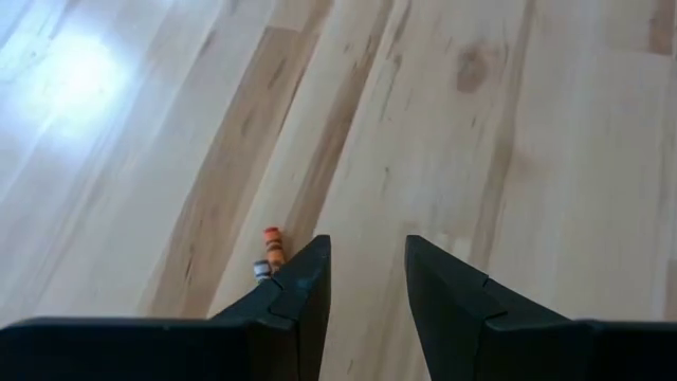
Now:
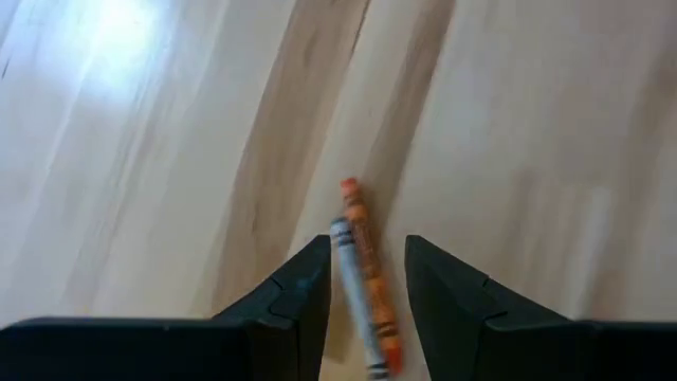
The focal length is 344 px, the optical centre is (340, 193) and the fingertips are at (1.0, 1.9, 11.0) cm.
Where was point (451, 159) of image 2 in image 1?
[354, 213]
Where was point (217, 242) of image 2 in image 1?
[154, 278]
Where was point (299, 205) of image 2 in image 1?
[228, 251]
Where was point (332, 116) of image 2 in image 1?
[262, 177]
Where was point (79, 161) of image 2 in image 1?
[29, 204]
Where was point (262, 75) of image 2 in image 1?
[207, 140]
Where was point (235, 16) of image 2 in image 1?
[188, 91]
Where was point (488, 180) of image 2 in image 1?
[380, 230]
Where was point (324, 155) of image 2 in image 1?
[252, 208]
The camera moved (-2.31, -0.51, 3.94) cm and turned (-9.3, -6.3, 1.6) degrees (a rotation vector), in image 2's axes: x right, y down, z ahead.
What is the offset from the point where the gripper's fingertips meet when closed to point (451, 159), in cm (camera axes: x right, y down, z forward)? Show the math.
Match in image 1: (354, 213)
Lens distortion: small
With the camera's turn undone = (354, 213) rotated by (9.3, 6.3, -1.6) degrees = (392, 156)
Parallax in x = 392 - 451 = -59 px
Pixels from centre = 392 - 340 = 52 px
Depth = (focal length × move right - pixels from centre × move ahead) / parallax = (344 × (-2.31) - 52 × 3.94) / (-59) = (-794.64 - 204.88) / (-59) = -999.52 / (-59) = 16.9 cm
Right of the camera = (x - centre x) × depth / focal length = (451 - 340) × 16.9 / 344 = 5.5 cm
Down from the camera = (y - centre y) × depth / focal length = (159 - 193) × 16.9 / 344 = -1.7 cm
Offset = (right, down, depth) - fingertips = (5.5, -1.7, 16.9) - (1.0, 1.9, 11.0) = (4.5, -3.6, 5.9) cm
Between the fingers? no
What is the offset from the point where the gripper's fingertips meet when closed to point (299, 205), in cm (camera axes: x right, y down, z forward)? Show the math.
Match in image 1: (228, 251)
Lens distortion: small
With the camera's turn undone = (228, 251) rotated by (9.3, 6.3, -1.6) degrees = (271, 196)
Parallax in x = 271 - 299 = -28 px
Pixels from centre = 271 - 340 = -69 px
Depth = (focal length × move right - pixels from centre × move ahead) / parallax = (344 × (-2.31) - (-69) × 3.94) / (-28) = (-794.64 - (-271.86)) / (-28) = -522.78 / (-28) = 18.7 cm
Right of the camera = (x - centre x) × depth / focal length = (299 - 340) × 18.7 / 344 = -2.2 cm
Down from the camera = (y - centre y) × depth / focal length = (205 - 193) × 18.7 / 344 = 0.7 cm
Offset = (right, down, depth) - fingertips = (-2.2, 0.7, 18.7) - (1.0, 1.9, 11.0) = (-3.2, -1.2, 7.7) cm
Between the fingers? no
